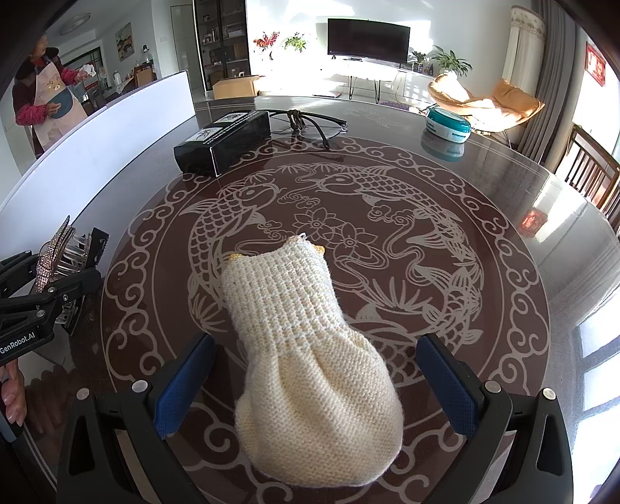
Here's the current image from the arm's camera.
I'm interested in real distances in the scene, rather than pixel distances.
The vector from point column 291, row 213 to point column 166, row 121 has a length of 339 millimeters.
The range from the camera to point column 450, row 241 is 162 millimeters.
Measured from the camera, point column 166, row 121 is 298 millimeters away.
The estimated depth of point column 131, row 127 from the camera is 234 millimeters.
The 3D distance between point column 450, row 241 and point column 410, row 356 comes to 98 millimeters.
